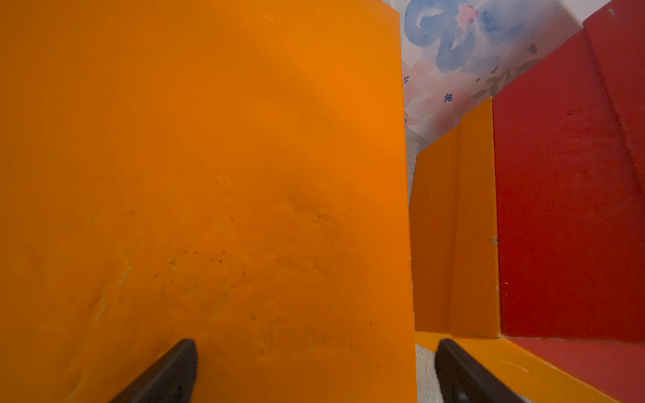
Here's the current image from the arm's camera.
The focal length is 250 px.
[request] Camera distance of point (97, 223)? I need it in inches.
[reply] That's 4 in.
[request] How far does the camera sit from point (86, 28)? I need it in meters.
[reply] It's 0.12 m away.
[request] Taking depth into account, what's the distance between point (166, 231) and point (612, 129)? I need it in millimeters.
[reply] Straight line: 272 mm.
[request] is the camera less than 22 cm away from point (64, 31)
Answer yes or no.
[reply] Yes
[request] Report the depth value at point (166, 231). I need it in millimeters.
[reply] It's 107 mm away.
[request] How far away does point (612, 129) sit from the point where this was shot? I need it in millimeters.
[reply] 170 mm, roughly.
